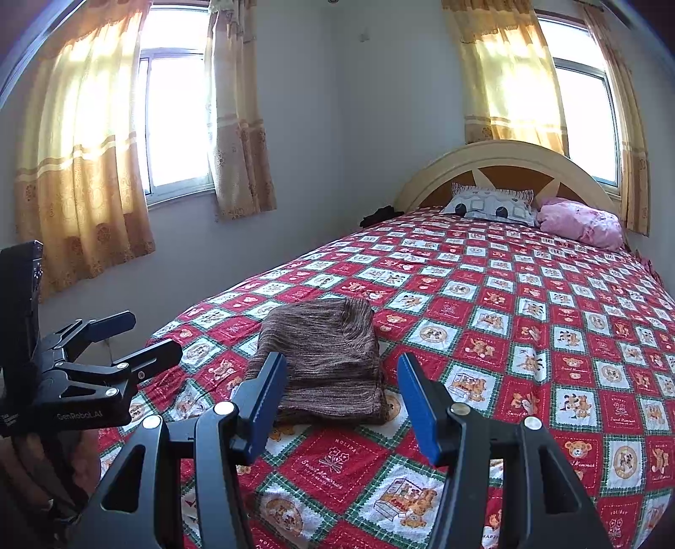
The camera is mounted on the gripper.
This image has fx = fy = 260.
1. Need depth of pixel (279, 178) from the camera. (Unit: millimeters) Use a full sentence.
From the viewpoint of this photo, pixel (279, 178) is 1628 millimeters away.
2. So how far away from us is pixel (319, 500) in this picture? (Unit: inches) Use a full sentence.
From where the picture was taken, pixel (319, 500) is about 7.8 inches away.
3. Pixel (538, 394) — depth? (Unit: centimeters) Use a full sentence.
Relative to the camera, pixel (538, 394) sits at a depth of 27.6 centimeters.
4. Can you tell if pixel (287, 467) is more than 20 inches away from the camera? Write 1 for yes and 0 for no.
0
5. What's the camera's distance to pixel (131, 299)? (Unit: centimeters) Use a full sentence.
Pixel (131, 299) is at a depth of 103.0 centimeters.
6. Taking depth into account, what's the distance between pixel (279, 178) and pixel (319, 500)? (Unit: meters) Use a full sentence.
The distance from pixel (279, 178) to pixel (319, 500) is 1.778 meters.
